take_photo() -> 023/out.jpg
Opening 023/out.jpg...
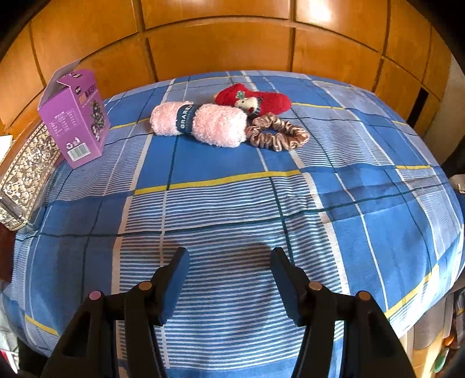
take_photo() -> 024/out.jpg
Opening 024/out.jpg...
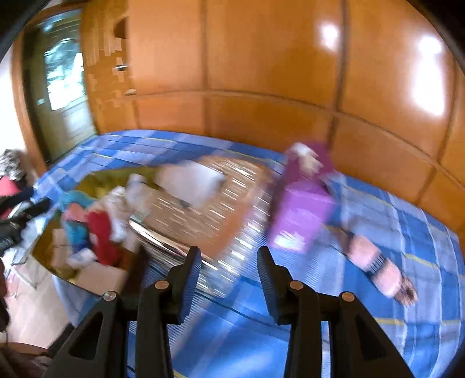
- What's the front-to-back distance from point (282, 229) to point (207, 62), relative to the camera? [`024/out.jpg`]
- 17.8 centimeters
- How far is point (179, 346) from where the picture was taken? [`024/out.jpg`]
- 15.7 centimeters
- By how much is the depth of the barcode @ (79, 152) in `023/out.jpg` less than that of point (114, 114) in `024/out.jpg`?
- 106.6 centimeters
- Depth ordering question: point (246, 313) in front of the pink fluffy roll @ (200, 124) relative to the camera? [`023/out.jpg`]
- yep
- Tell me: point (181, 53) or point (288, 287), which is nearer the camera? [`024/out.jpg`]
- point (288, 287)
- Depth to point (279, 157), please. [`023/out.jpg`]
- 18.4 centimeters
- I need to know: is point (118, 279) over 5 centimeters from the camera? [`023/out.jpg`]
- yep
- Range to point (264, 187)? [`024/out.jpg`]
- 22.5 centimeters
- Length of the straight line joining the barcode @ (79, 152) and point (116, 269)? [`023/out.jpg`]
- 18.5 centimeters
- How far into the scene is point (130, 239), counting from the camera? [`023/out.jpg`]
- 13.3 centimeters
